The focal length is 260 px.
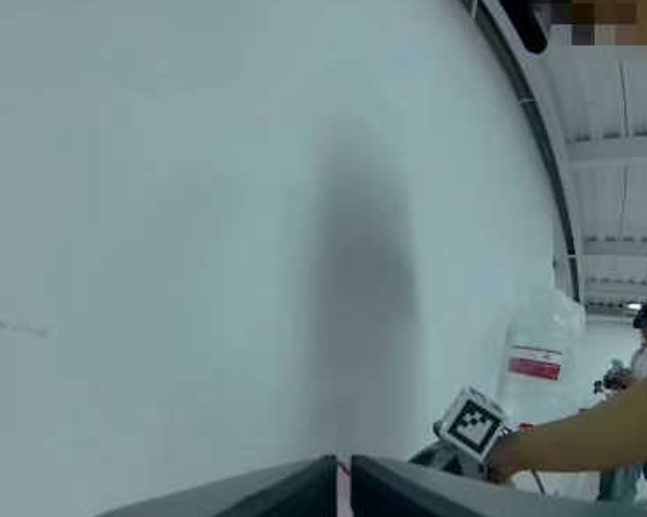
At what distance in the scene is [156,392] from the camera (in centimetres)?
22.2

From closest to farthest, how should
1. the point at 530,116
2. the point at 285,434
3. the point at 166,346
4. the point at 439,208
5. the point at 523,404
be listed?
1. the point at 166,346
2. the point at 285,434
3. the point at 439,208
4. the point at 523,404
5. the point at 530,116

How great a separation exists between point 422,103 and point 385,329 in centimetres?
54.3

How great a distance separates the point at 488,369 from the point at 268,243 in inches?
32.76

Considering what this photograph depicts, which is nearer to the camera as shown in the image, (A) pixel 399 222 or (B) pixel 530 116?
(A) pixel 399 222

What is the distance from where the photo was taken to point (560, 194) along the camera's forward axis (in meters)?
2.04

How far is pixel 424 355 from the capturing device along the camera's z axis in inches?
19.79

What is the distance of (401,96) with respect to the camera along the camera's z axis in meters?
0.55

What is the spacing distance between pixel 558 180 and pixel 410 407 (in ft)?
8.46

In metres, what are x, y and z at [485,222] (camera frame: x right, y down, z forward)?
(0.499, -0.131, 0.760)

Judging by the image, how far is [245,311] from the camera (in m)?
0.30

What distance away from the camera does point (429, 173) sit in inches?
22.65

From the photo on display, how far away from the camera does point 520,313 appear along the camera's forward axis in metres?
0.84

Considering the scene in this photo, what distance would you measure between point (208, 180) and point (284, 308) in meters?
0.17

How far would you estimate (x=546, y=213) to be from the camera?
162.3 cm

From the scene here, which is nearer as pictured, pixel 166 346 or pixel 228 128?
pixel 166 346

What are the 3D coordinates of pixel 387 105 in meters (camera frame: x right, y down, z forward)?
(0.122, -0.312, 0.511)

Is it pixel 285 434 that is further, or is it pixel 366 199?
pixel 366 199

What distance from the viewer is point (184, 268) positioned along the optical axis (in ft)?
0.87

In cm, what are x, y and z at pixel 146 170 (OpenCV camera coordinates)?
(-18.2, -9.9, 25.2)

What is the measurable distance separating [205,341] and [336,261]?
21.1cm

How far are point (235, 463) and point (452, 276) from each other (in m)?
0.58

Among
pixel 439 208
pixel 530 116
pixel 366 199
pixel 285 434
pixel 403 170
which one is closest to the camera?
pixel 285 434
